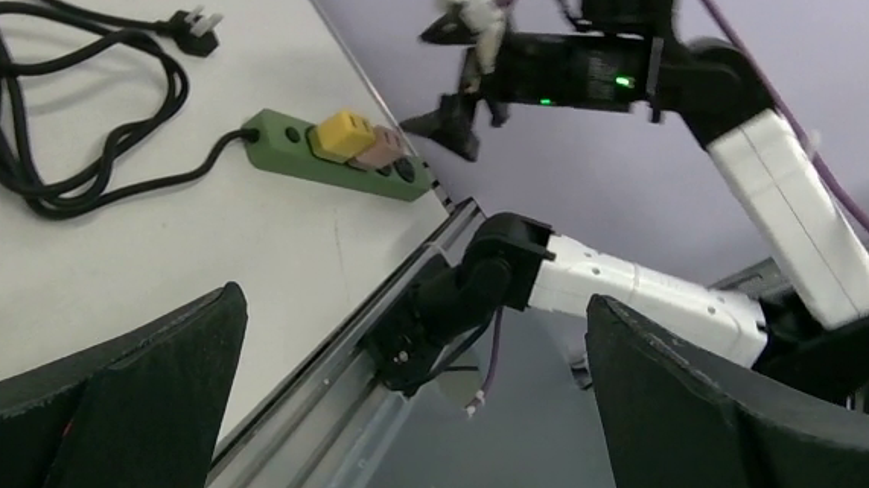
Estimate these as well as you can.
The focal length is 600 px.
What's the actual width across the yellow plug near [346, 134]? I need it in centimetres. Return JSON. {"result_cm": 5.5}
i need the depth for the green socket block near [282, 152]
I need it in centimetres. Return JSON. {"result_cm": 50.7}
